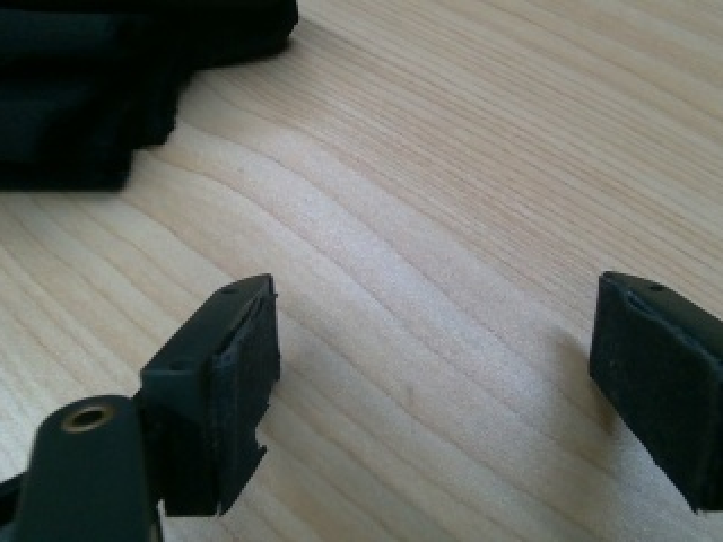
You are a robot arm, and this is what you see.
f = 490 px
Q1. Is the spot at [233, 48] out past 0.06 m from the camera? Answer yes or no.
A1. yes

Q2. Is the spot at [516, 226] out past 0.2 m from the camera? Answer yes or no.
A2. no

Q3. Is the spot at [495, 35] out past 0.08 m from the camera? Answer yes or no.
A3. yes

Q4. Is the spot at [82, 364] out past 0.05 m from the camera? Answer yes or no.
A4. yes

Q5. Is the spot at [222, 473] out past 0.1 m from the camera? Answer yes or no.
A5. no

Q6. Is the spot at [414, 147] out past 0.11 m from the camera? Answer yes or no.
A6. yes

